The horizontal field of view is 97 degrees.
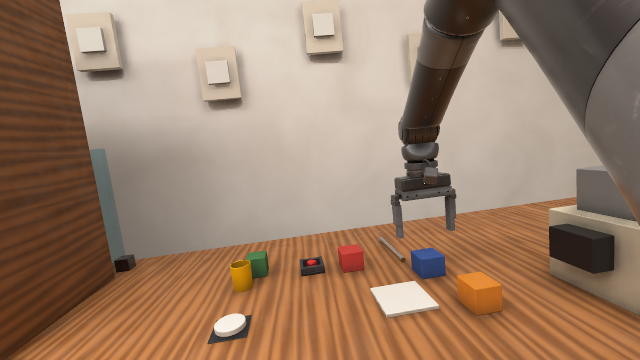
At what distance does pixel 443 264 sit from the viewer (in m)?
0.632

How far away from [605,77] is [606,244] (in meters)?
0.505

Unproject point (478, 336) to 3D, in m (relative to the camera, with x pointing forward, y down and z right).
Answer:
(0.439, 0.240, 0.243)

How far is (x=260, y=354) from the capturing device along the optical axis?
0.452m

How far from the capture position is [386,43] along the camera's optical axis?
4.857 ft

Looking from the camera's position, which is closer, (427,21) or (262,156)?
(427,21)

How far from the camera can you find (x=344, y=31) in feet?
4.756

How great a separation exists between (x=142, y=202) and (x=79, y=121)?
737 mm

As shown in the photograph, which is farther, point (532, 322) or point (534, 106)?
point (534, 106)

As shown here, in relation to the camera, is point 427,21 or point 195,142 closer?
point 427,21

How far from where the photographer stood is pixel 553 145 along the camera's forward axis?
5.420 ft

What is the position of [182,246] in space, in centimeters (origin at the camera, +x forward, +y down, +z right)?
(146.2, 34.0, -70.2)

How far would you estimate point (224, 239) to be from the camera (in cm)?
148.3

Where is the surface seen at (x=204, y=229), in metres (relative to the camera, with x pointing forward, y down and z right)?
(1.466, 0.254, -0.592)

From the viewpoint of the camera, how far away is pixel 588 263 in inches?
18.60

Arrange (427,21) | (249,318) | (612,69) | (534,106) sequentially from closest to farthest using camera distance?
(612,69) → (427,21) → (249,318) → (534,106)

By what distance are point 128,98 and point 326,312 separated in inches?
54.70

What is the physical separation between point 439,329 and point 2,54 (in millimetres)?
975

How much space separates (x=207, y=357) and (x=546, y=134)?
196.9cm

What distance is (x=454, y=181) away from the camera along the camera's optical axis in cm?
160.2

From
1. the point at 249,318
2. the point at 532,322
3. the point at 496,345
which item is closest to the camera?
the point at 496,345

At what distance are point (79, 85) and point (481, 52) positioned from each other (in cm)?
201.8

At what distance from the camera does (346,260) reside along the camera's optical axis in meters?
0.701
